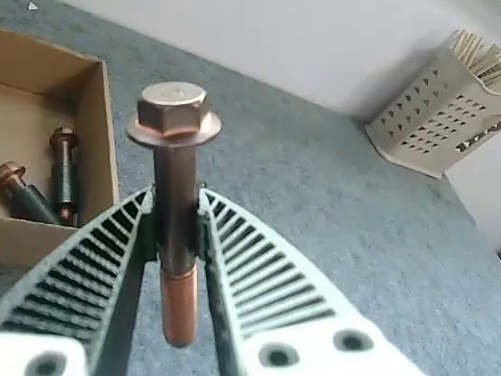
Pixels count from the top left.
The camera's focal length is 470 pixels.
> Is the width of the beige perforated holder at (447,114) shorter than 0.34 metres? True or false?
true
> Without touching the camera, which way should the beige perforated holder at (447,114) be moved sideways so that it's centred horizontally in the frame?
left
